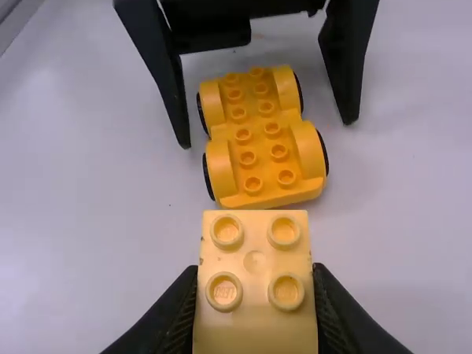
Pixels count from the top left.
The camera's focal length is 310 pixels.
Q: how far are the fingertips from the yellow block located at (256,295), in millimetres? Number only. 12
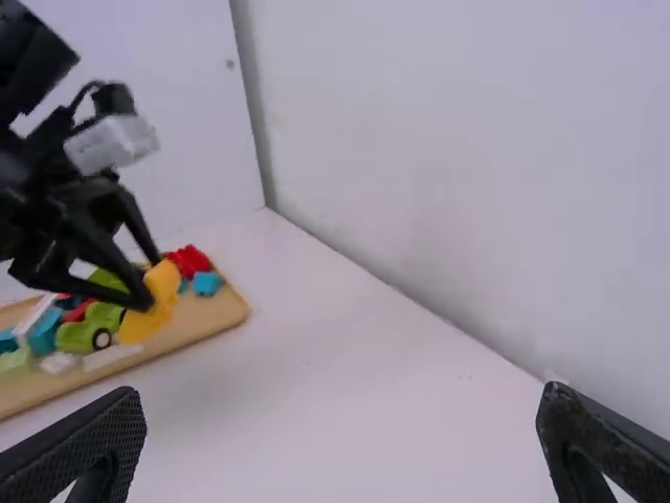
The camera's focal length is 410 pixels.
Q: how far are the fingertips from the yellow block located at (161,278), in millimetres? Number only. 248
